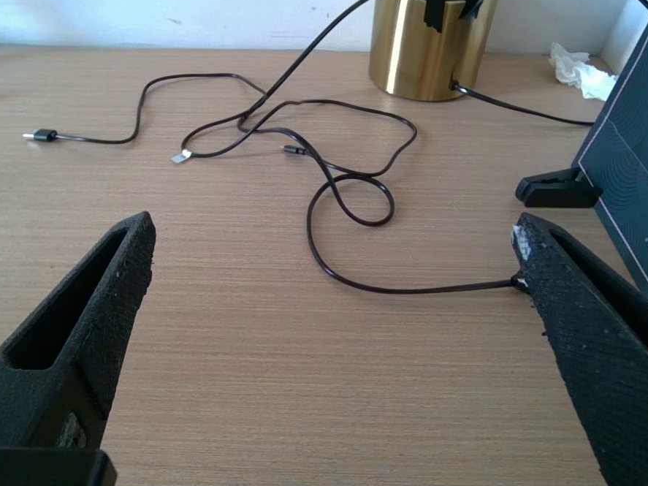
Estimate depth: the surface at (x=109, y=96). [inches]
Somewhere near 19.5 in.
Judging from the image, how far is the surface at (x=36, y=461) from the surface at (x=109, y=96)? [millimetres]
Somewhere around 519 mm.
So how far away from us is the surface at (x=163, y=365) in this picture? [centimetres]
Depth: 29.1 cm.
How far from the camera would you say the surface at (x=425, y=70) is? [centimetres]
Close to 48.2 cm.
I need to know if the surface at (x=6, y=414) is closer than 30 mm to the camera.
No.
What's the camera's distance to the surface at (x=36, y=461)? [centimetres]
5.5 cm, roughly.
